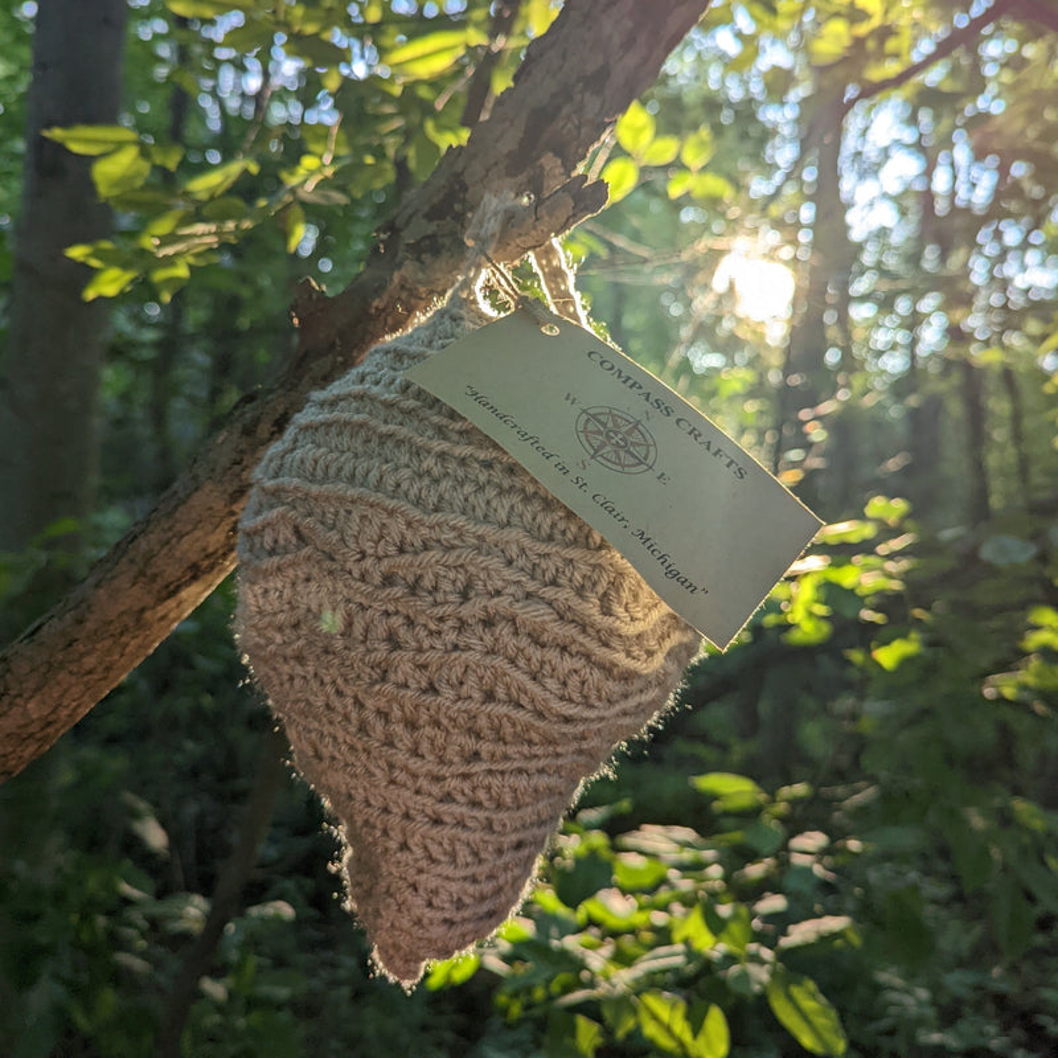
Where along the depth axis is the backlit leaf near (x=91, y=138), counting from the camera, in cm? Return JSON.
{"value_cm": 50.1}
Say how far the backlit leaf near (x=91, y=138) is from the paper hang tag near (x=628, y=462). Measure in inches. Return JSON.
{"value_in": 10.6}
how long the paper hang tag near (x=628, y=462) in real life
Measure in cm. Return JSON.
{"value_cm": 9.7}
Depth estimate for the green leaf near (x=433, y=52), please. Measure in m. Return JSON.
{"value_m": 0.519}
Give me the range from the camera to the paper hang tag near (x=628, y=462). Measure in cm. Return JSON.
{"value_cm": 34.3}
